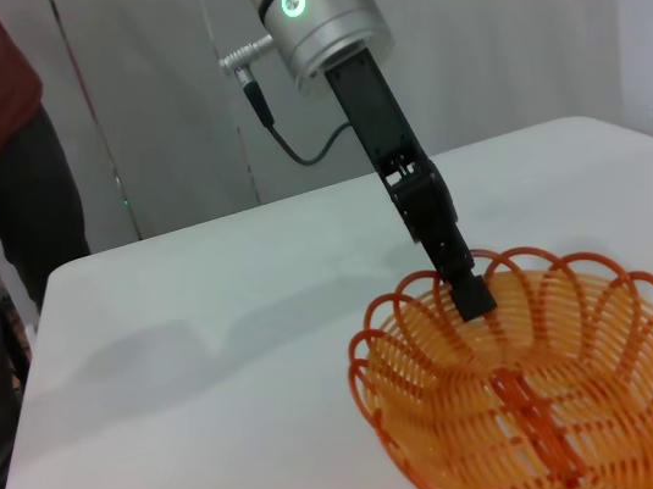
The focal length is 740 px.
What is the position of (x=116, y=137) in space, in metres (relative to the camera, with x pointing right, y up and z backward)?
(-0.575, 0.294, -2.039)

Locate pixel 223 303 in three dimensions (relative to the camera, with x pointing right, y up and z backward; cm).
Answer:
(-8.4, -4.8, -60.3)

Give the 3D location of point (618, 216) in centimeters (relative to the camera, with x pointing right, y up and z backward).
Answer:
(24.1, 2.3, -61.8)

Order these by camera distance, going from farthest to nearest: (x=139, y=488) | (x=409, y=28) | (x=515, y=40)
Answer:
(x=409, y=28) > (x=515, y=40) > (x=139, y=488)

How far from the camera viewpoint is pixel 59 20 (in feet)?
6.152

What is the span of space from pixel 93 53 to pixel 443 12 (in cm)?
93.1

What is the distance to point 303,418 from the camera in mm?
445

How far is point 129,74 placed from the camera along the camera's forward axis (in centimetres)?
196.0

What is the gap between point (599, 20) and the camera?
90.4cm

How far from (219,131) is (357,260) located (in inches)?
59.36

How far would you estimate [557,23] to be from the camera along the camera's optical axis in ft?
3.364

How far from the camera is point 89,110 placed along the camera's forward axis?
1.990 meters

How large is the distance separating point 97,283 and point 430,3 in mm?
1117

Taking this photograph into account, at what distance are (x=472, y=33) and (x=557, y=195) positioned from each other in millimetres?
786

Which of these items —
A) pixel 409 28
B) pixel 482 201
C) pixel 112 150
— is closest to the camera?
pixel 482 201

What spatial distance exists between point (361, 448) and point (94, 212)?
6.091 feet

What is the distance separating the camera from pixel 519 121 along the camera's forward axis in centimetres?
126.3

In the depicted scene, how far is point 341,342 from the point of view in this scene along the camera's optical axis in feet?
1.698

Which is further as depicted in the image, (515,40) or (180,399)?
(515,40)

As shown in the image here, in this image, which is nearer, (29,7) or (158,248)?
(158,248)

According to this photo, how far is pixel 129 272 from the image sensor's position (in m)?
0.696

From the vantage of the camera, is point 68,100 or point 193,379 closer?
point 193,379

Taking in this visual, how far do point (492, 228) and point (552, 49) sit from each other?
0.522 meters
